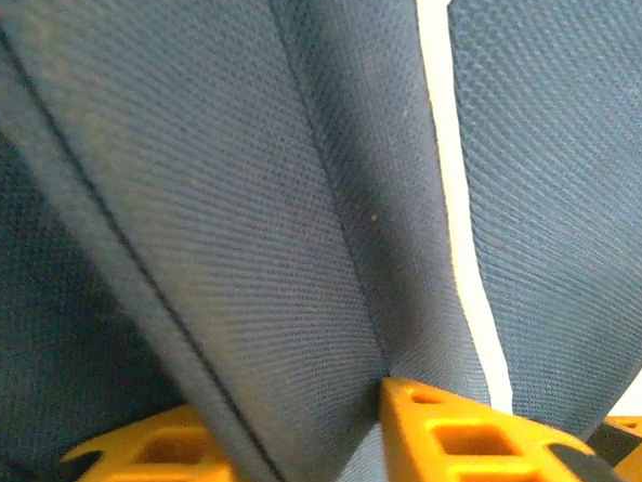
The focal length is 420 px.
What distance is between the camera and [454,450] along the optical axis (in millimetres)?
74

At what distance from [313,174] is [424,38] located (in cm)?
2.7

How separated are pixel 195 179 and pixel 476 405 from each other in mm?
62

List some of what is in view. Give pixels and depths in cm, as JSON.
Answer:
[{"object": "student bag", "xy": [245, 204], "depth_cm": 5.5}]

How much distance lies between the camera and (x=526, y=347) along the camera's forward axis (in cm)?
10.8

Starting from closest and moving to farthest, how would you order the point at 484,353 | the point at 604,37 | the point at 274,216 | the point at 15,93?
the point at 15,93, the point at 274,216, the point at 604,37, the point at 484,353

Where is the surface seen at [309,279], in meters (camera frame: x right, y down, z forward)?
(-0.002, 0.006, 0.067)

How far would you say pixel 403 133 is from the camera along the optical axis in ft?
0.221

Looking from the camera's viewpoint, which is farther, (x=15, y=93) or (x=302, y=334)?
(x=302, y=334)

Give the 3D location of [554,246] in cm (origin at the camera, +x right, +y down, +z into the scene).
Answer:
(5.4, 0.1, 9.7)

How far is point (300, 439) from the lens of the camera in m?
0.068

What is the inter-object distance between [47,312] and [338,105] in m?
0.052

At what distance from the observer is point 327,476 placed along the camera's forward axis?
0.251 feet

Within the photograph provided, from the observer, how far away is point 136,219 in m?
0.044

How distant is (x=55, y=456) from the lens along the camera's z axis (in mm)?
64

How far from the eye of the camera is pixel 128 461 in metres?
0.061

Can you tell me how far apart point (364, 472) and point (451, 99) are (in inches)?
3.06

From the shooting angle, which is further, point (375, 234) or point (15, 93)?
point (375, 234)
